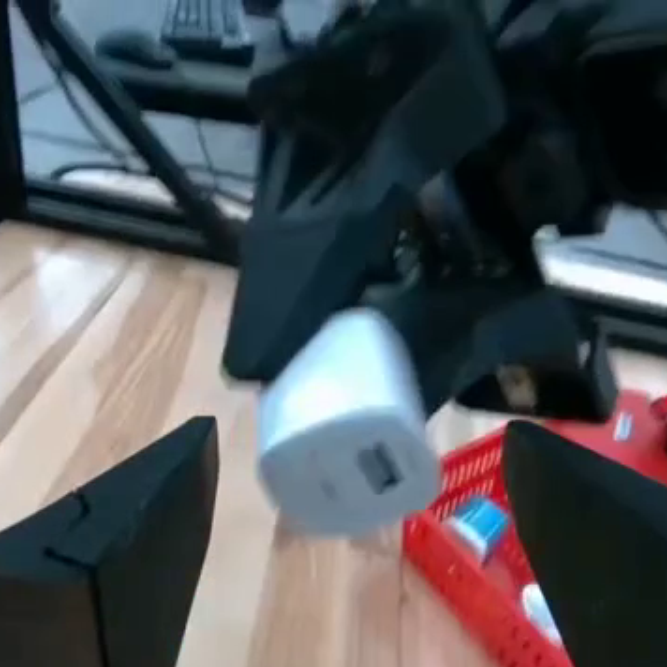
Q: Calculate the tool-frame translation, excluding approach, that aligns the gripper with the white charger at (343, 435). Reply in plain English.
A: Needs 0.5 cm left and 0.7 cm up to point at the white charger at (343, 435).
